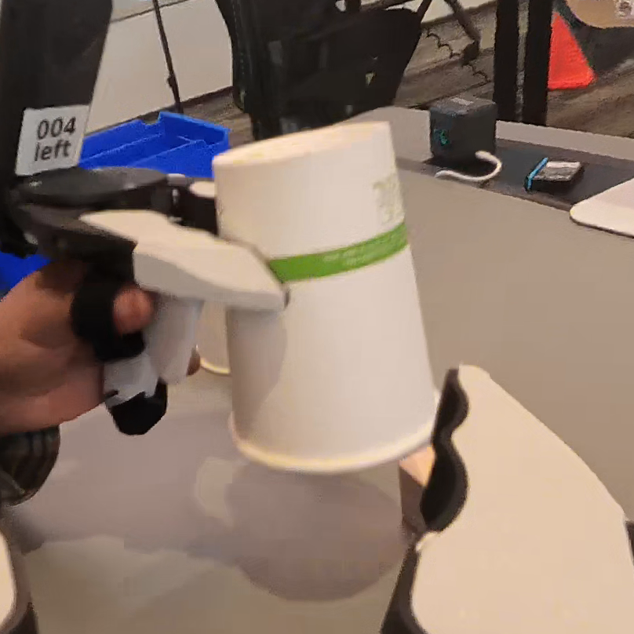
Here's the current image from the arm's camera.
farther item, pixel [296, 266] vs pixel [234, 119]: pixel [234, 119]
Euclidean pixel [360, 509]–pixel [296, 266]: 175mm
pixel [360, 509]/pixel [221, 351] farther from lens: pixel [221, 351]
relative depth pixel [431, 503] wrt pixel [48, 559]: -218mm
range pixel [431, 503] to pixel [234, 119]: 4931mm
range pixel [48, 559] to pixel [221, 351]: 206mm
